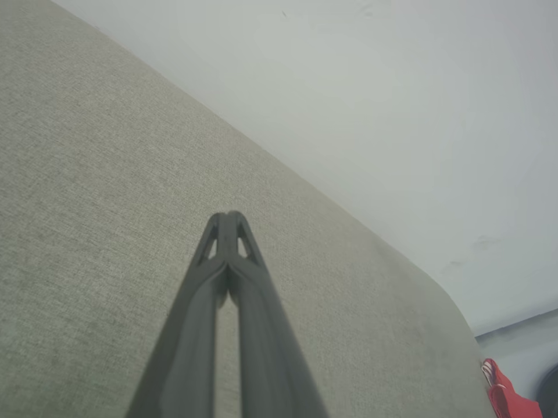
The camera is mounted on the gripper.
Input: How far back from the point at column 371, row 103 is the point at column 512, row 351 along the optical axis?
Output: ~489 millimeters
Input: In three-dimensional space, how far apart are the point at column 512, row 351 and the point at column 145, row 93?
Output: ~1421 millimeters
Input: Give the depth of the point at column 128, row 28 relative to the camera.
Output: ~500 millimeters
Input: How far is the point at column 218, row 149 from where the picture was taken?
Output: ~355 millimeters
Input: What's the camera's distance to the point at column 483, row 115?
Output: ~638 millimeters
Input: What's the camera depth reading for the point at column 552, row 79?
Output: ~596 millimeters
